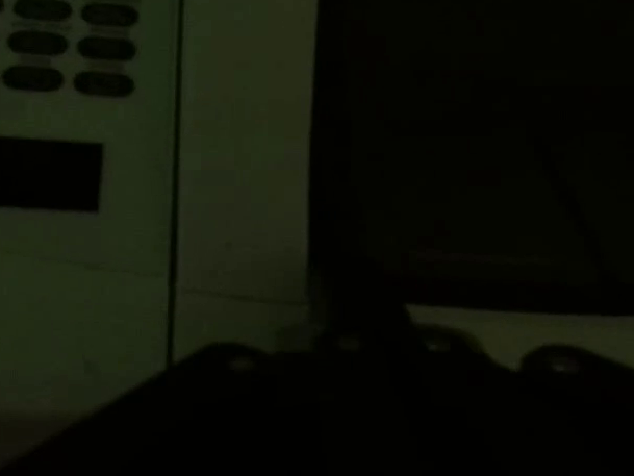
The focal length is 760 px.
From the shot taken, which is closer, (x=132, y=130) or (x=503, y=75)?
(x=132, y=130)

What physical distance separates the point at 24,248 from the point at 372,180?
9.1 centimetres

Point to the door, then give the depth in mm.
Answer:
(533, 93), 232 mm

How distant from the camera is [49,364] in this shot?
6.13 inches

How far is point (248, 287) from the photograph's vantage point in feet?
0.574

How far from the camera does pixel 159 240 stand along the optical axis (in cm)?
17.5

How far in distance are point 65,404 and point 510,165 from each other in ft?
0.438

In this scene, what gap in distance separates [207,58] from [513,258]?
0.095 meters

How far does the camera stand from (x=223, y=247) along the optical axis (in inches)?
7.01

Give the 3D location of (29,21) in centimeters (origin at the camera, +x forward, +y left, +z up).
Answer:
(19.5, 7.7, 5.8)

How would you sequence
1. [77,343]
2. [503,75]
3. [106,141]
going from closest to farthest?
1. [77,343]
2. [106,141]
3. [503,75]

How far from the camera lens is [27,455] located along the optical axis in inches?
3.71

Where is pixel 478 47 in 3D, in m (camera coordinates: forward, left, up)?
(0.235, -0.047, 0.057)

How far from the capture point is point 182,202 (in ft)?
0.593

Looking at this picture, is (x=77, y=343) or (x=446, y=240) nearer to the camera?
(x=77, y=343)

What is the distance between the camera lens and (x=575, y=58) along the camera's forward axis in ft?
0.796

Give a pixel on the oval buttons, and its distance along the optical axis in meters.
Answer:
[36, 43], 0.193 meters

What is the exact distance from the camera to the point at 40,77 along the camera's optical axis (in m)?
0.188
